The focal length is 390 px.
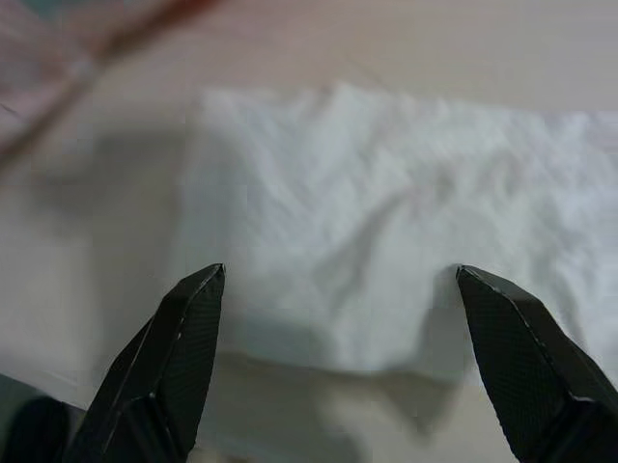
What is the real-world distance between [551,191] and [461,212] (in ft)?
0.10

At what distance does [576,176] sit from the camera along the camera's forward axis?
0.12 m

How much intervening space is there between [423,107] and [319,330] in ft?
0.29

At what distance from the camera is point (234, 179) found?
11.8 centimetres

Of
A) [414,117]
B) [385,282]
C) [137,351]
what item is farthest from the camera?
[414,117]

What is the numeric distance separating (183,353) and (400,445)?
0.266 ft

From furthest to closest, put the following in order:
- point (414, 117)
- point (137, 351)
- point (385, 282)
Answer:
point (414, 117) > point (385, 282) > point (137, 351)

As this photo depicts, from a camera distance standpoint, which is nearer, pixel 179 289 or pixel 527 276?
pixel 179 289

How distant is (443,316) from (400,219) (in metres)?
0.03

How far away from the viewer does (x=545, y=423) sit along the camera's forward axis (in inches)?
2.74

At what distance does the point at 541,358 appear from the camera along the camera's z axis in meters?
0.07

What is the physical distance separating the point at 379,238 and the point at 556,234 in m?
0.05

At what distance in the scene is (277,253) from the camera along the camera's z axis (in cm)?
11.1

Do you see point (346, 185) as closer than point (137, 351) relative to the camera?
No

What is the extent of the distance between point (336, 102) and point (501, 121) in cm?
5.7

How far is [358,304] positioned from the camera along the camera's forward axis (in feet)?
0.35

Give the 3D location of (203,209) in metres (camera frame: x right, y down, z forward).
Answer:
(-0.032, -0.005, 0.119)

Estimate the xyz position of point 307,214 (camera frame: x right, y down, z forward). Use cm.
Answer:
(0.0, -0.4, 11.4)

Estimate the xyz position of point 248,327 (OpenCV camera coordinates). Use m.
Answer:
(-0.017, 0.028, 0.110)

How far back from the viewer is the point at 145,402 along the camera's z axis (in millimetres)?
65

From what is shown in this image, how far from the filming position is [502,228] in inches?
4.54

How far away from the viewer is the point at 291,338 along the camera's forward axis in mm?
107

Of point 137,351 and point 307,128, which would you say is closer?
point 137,351
